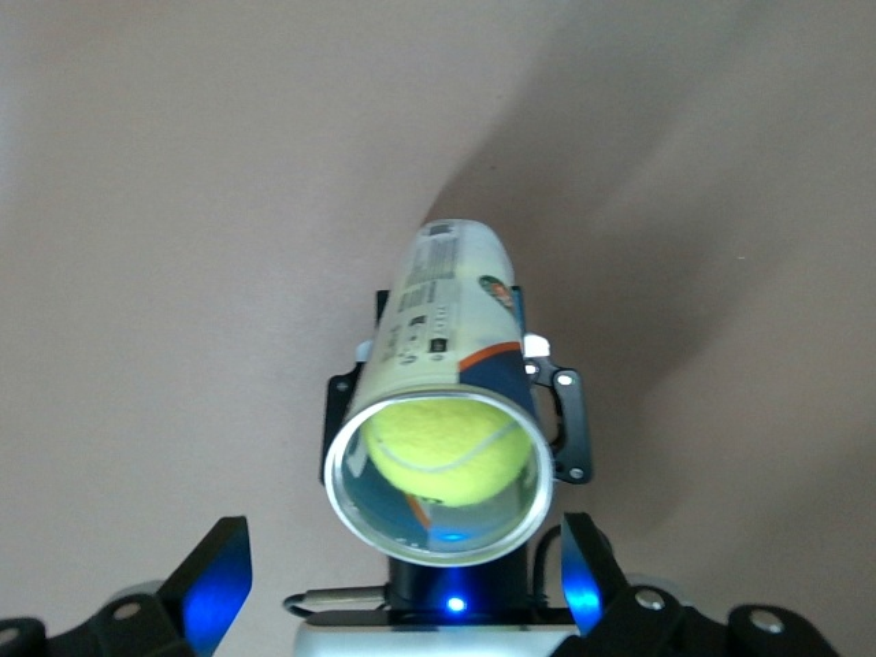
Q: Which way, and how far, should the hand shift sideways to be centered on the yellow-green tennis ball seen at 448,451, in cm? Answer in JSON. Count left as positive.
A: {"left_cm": -1.3}
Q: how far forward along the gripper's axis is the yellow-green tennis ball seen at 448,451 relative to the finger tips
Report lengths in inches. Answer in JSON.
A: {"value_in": 0.5}
